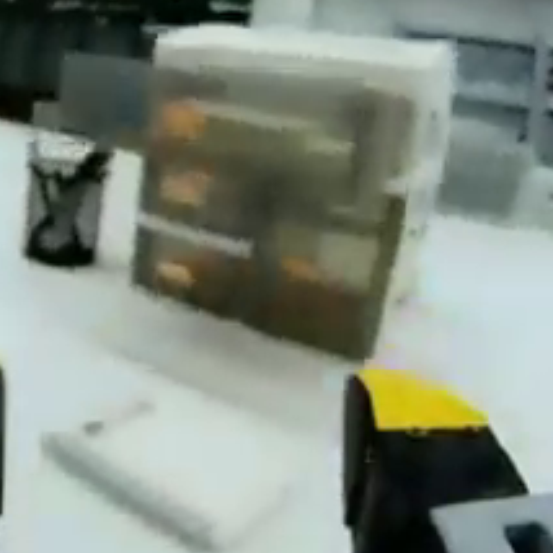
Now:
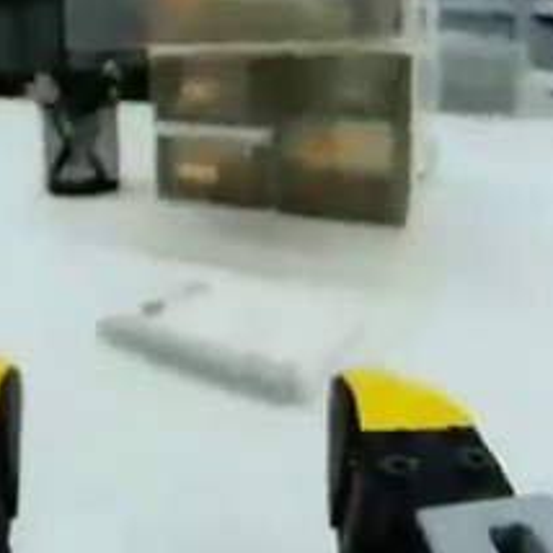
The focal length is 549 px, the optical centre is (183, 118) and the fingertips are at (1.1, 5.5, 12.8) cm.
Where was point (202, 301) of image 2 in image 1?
[146, 424]
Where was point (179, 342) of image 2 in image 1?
[113, 473]
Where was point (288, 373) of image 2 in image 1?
[214, 525]
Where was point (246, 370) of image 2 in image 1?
[176, 514]
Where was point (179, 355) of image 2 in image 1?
[112, 486]
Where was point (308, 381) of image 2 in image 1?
[233, 534]
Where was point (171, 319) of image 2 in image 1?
[110, 442]
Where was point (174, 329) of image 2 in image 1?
[110, 456]
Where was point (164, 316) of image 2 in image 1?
[103, 438]
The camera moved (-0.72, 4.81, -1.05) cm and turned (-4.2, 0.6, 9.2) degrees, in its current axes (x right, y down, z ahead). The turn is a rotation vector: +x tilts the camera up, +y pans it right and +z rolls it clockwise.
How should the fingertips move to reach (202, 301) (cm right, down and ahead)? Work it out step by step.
Match in image 1: (146, 424)
Lens distortion: too large to triangulate
Depth ≈ 27.9 cm
Right of the camera ≈ 1.0 cm
Down from the camera ≈ 9.6 cm
Offset = (right, down, depth) − fingertips = (1.0, 9.6, 27.9) − (1.1, 5.5, 12.8) = (-0.1, 4.1, 15.1) cm
Would closing now pinch that exact spot? no
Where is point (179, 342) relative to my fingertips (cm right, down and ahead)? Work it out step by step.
Match in image 1: (113, 473)
Lens distortion: too large to triangulate
Depth ≈ 23.6 cm
Right of the camera ≈ -0.2 cm
Down from the camera ≈ 10.2 cm
Offset = (right, down, depth) − fingertips = (-0.2, 10.2, 23.6) − (1.1, 5.5, 12.8) = (-1.3, 4.7, 10.8) cm
Would closing now pinch that exact spot? no
